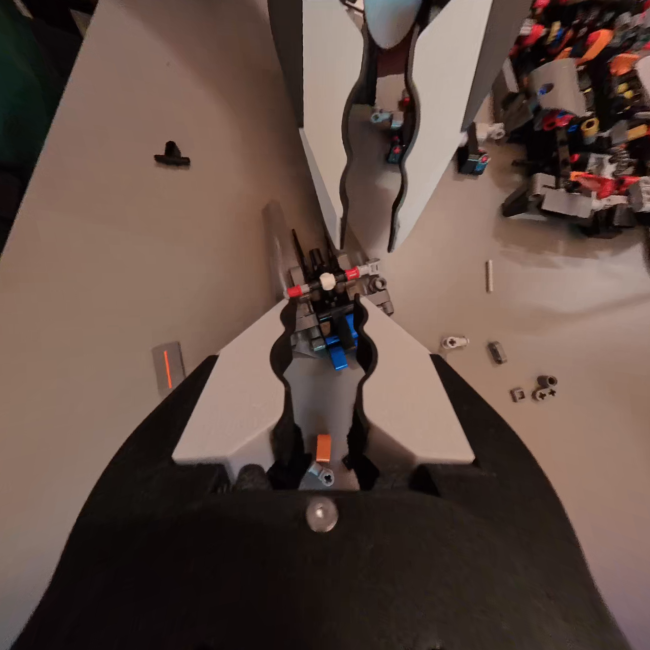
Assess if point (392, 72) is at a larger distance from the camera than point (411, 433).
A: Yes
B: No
A
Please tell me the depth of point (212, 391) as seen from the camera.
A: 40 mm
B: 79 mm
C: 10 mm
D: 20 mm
B
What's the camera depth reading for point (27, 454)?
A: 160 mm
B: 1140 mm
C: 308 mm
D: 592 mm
A
